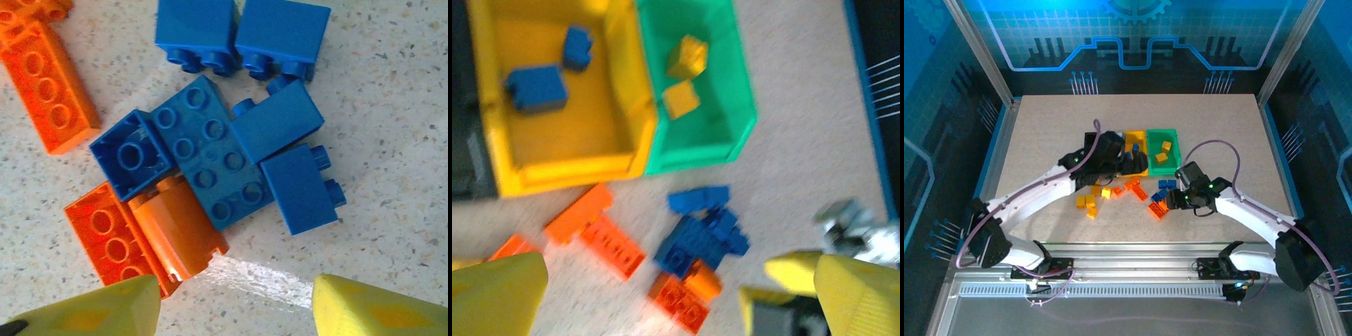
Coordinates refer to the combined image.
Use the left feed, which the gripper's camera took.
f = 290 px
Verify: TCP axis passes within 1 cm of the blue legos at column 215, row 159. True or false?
False
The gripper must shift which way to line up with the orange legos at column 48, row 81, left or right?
Left
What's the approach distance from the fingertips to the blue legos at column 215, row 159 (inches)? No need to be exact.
2 in
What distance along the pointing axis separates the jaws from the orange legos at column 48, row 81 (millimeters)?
95 mm
